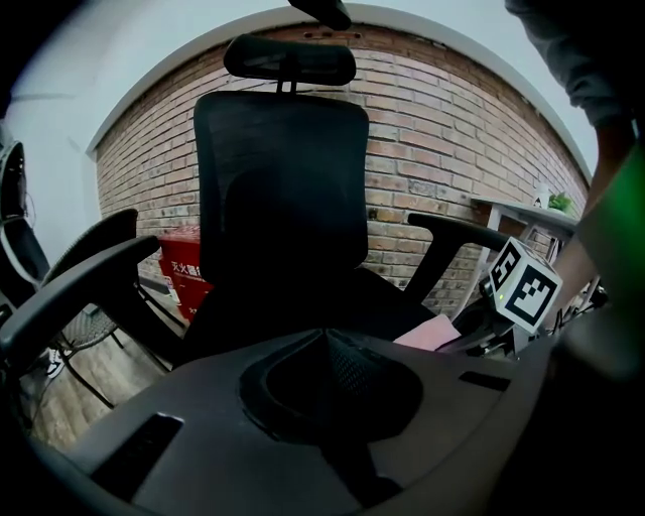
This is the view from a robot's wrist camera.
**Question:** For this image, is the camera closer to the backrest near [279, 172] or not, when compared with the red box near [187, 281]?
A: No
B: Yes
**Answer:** B: Yes

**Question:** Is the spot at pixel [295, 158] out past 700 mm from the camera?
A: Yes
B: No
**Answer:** B: No

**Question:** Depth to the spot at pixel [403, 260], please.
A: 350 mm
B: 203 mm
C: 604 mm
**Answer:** C: 604 mm

